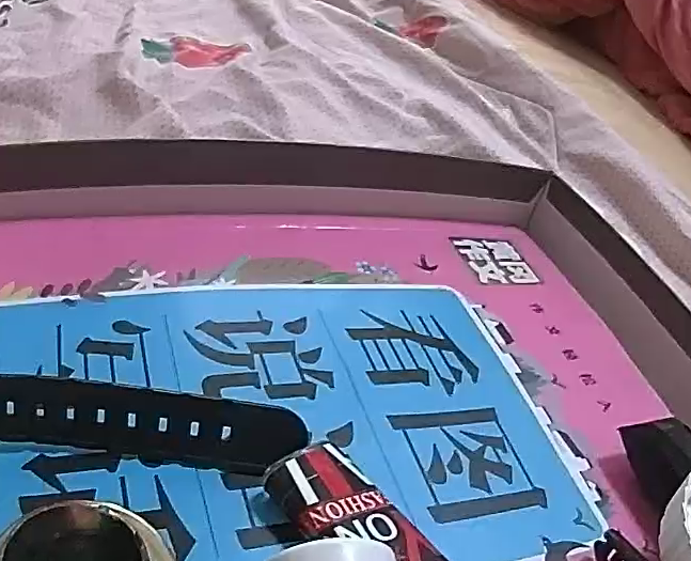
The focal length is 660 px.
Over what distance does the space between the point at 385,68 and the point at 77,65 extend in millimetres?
230

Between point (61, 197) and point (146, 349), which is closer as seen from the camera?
point (146, 349)

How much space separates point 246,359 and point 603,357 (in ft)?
0.44

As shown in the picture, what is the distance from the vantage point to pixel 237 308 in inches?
8.14

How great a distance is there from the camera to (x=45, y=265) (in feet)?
0.67

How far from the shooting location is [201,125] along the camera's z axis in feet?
1.04

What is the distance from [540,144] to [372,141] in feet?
0.48

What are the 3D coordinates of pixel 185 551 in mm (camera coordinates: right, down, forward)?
(-36, 58, 133)

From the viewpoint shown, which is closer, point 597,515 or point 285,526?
point 285,526

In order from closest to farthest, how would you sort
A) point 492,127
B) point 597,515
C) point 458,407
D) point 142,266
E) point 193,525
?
point 193,525
point 597,515
point 458,407
point 142,266
point 492,127

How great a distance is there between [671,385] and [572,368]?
40mm

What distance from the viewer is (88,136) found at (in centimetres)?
29.3

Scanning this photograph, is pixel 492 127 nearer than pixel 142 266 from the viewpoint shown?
No

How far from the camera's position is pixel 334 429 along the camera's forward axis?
0.571 feet

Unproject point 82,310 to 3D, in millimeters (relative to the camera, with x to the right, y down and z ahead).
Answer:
(-80, 7, 190)

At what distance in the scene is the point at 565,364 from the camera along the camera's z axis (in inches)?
8.87

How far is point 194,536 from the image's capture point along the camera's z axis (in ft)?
0.45

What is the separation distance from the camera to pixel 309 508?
137 millimetres

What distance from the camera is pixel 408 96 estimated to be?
0.42m

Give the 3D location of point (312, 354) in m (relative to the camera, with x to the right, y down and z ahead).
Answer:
(-0.010, 0.022, 0.196)

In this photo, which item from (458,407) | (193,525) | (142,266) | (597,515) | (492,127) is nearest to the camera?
(193,525)

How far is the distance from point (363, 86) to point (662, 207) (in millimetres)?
205

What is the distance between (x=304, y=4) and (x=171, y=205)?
409mm
